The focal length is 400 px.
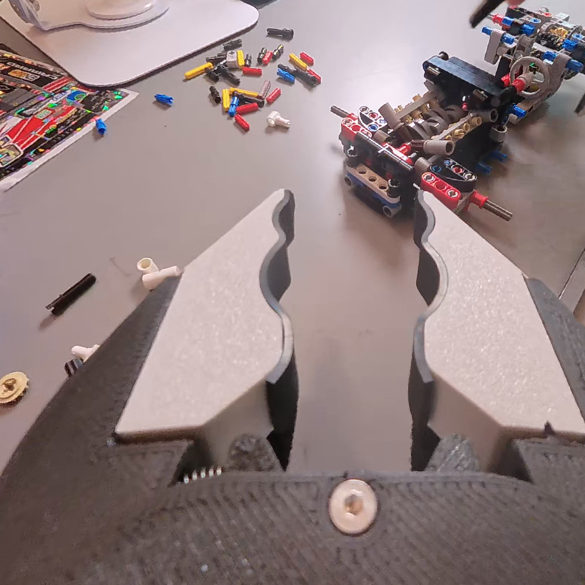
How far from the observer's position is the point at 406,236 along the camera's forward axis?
0.693 ft

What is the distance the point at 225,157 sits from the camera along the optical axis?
10.22 inches

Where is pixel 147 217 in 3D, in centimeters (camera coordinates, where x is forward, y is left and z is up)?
(24.2, 8.1, 4.6)

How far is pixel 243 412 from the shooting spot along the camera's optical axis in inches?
2.84

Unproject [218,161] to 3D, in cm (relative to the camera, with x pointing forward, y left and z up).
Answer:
(25.9, 4.6, 8.7)

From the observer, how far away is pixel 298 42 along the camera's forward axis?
1.062 feet

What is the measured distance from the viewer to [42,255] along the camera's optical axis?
0.779 ft

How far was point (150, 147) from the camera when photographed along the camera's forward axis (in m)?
0.274

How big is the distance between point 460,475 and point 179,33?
0.401 metres

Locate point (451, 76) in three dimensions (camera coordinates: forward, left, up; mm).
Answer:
(203, -91, 124)

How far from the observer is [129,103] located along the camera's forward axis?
30.1 centimetres

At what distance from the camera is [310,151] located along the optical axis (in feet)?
0.833

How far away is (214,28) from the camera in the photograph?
0.342 meters
